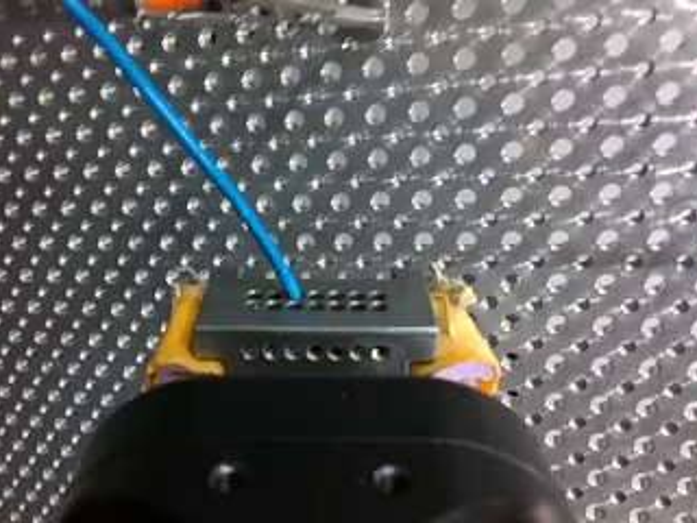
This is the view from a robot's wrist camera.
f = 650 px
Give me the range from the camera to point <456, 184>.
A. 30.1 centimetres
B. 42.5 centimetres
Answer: A
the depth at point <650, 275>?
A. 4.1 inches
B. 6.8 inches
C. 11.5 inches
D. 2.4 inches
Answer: C
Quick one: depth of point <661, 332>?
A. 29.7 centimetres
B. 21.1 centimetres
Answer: A
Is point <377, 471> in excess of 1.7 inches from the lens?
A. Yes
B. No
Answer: A
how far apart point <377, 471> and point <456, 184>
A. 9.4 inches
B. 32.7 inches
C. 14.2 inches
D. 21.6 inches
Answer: A
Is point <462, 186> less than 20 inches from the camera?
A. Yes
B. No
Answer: A
